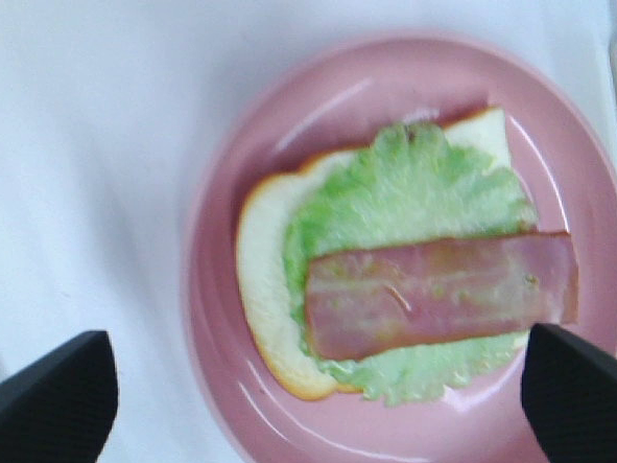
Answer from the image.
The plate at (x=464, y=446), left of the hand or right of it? right
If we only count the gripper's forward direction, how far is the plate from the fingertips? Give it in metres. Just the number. 0.096
